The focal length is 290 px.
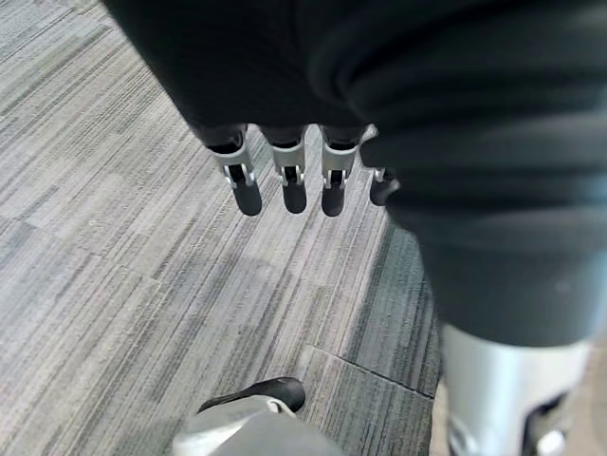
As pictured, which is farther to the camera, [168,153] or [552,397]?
[168,153]

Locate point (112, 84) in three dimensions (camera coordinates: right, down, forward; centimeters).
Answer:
(-45.3, -34.7, 65.5)

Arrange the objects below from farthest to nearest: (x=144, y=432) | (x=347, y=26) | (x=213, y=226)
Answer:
(x=213, y=226) > (x=144, y=432) > (x=347, y=26)

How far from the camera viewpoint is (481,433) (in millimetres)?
69

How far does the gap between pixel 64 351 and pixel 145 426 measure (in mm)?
174

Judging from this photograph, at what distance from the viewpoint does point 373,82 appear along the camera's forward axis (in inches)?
2.17

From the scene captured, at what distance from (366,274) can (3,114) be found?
2.663 feet

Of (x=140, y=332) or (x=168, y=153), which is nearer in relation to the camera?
(x=140, y=332)

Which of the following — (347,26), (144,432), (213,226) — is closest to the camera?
(347,26)

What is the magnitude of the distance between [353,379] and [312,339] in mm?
96

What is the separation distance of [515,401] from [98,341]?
568 millimetres

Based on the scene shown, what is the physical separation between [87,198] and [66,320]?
0.22 metres

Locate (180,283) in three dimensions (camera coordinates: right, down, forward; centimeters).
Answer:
(-23.2, 8.3, 51.0)

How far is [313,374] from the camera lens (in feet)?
1.61

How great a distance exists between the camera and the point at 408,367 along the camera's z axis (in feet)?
1.69

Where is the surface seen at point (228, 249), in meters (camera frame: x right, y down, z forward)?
(-0.158, 0.024, 0.544)

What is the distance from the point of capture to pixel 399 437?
474mm

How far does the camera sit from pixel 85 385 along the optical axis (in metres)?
0.44

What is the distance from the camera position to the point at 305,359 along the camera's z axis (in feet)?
1.63

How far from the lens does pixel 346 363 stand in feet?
1.66

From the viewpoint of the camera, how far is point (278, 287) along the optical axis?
0.53m

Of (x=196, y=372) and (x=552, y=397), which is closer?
(x=552, y=397)

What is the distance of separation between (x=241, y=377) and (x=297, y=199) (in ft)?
1.29
